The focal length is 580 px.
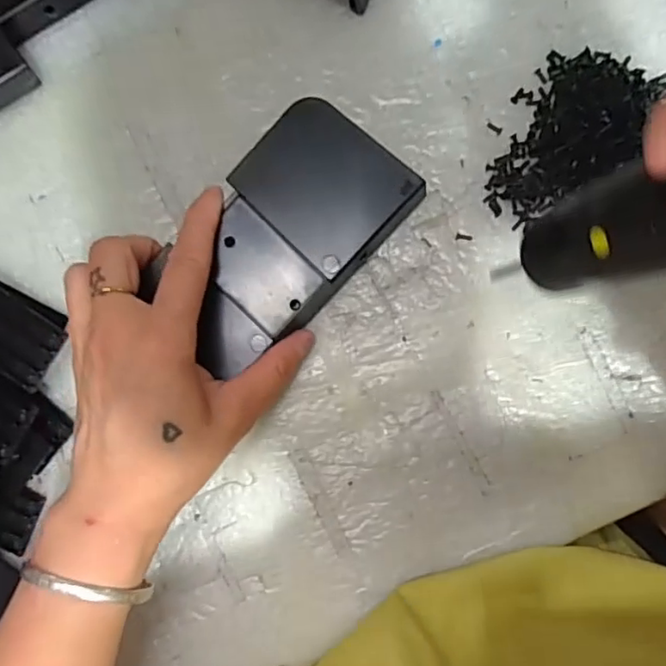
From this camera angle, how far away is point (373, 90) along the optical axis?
0.311 m

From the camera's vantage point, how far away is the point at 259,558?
296 mm

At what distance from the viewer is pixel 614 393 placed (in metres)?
0.286

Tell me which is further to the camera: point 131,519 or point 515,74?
point 515,74

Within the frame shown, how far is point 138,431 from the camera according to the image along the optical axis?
0.792 feet

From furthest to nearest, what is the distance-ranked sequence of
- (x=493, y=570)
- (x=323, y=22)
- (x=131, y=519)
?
(x=323, y=22)
(x=493, y=570)
(x=131, y=519)

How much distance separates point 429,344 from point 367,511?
92mm

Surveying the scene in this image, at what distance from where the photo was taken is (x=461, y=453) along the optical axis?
0.290 m

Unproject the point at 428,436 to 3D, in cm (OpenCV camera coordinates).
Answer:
(4.9, 5.5, 29.2)

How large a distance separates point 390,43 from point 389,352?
0.154 metres

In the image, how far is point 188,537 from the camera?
0.300 meters

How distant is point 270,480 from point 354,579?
0.223 feet

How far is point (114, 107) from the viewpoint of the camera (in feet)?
1.062

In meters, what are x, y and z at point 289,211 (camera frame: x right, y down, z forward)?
(-0.021, -0.056, 0.294)

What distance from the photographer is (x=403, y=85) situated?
0.311 m

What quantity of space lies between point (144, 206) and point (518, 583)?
27.0 centimetres

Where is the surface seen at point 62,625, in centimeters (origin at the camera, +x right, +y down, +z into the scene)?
(-11.2, 12.2, 22.8)

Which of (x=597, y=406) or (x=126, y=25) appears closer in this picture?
(x=597, y=406)

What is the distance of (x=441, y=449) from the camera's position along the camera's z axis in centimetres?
29.0

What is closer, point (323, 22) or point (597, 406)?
point (597, 406)

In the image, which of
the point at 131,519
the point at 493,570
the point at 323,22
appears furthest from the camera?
the point at 323,22

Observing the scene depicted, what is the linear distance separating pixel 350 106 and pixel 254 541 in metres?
0.228

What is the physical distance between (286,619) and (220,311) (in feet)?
0.539
